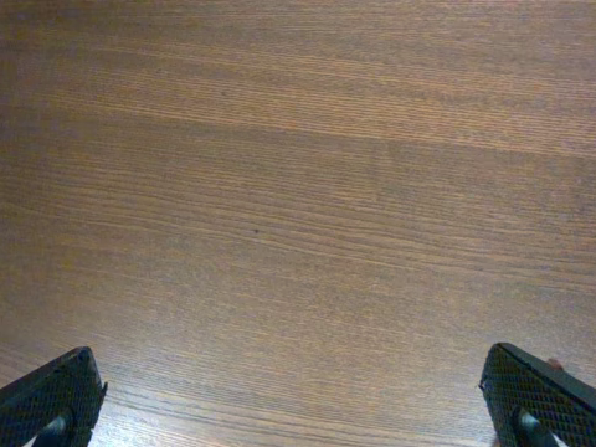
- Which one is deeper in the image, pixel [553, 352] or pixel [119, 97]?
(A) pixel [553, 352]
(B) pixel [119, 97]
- B
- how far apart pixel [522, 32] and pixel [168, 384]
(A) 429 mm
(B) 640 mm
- A
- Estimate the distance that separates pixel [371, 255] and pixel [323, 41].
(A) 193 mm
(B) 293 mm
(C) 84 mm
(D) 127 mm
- A
